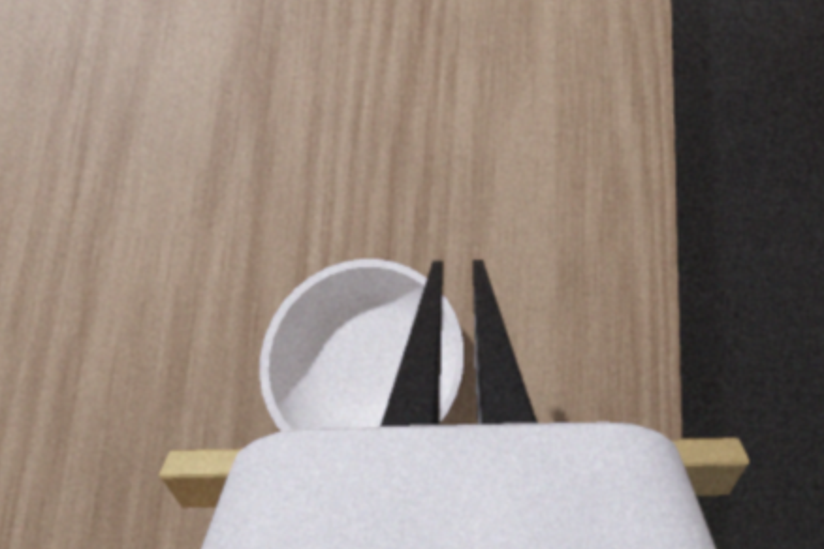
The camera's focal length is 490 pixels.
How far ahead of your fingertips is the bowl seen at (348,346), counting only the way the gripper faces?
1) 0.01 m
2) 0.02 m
2)
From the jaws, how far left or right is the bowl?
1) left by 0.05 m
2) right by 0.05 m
1)
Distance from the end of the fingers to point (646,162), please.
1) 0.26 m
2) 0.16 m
2)
